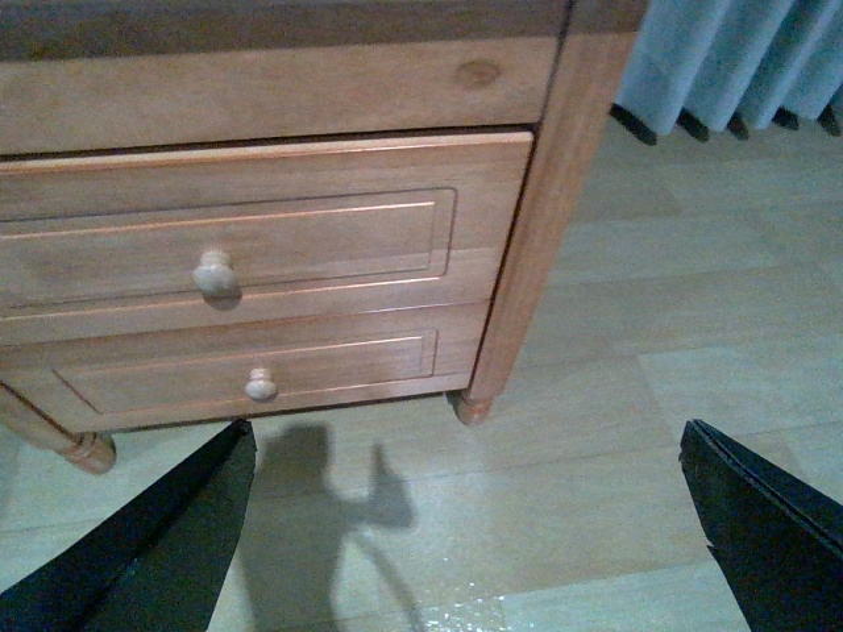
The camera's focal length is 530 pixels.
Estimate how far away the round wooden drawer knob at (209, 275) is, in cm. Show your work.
True span ≈ 2.3 cm
Edges: (194, 280), (232, 270)
Apparent span = √((232 − 194)² + (280 − 270)²) = 39 px
Depth = focal length × true span / apparent span = 530 × 2.3 / 39 = 31.3 cm
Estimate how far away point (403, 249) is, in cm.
33.5
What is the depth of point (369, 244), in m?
0.324
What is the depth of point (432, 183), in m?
0.294
